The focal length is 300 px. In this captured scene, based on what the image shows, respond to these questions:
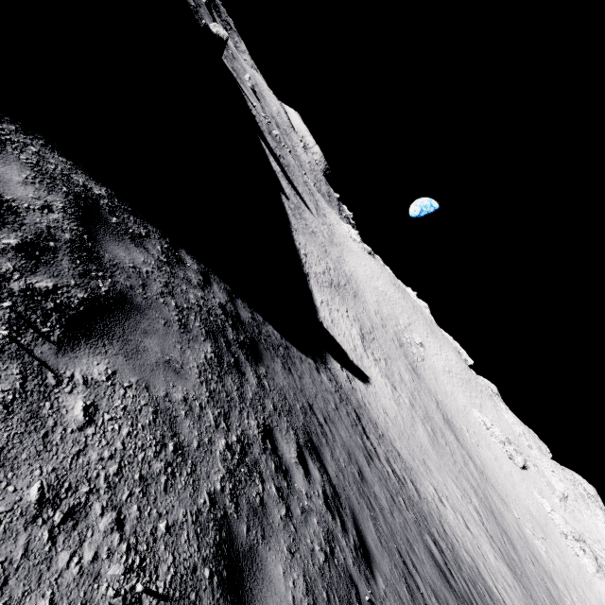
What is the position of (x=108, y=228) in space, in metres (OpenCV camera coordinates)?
(-2.54, -0.97, 3.96)

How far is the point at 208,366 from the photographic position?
4277 millimetres

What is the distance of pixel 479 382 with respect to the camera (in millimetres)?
76188

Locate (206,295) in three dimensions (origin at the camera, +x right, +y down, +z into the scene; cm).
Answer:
(-191, -14, 602)

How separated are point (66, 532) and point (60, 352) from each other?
120 cm

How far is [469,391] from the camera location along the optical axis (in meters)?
67.2

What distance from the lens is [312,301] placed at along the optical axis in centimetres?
3262

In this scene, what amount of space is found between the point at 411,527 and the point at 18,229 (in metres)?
13.5

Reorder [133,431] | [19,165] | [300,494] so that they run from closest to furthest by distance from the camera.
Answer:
[133,431] → [19,165] → [300,494]

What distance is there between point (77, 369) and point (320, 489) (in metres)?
4.55

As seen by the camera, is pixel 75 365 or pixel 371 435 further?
pixel 371 435

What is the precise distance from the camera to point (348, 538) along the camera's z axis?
16.7ft

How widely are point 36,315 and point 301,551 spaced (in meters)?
3.71

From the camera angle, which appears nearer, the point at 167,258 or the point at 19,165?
the point at 19,165

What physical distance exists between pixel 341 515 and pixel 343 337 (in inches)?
1156

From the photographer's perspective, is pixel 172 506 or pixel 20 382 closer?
pixel 20 382

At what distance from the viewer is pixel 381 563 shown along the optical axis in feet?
18.9

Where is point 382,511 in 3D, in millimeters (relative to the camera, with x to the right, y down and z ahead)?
(2302, 6035, 8719)

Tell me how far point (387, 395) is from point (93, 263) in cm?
3342

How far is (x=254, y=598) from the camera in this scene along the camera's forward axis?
2.54 meters

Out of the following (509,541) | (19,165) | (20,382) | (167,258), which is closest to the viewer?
(20,382)

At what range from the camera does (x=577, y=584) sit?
41.3 meters

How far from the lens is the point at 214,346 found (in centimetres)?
488
